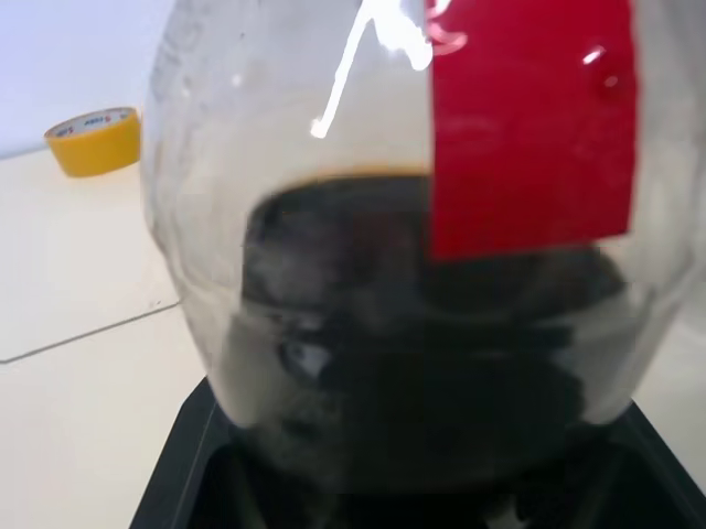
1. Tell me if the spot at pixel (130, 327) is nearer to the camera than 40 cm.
Yes
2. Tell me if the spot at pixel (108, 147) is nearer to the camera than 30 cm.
No
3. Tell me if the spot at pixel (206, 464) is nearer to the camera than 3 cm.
No
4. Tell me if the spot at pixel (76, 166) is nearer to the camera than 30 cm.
No
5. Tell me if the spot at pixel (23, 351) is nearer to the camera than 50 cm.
Yes
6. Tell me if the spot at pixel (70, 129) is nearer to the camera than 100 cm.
Yes
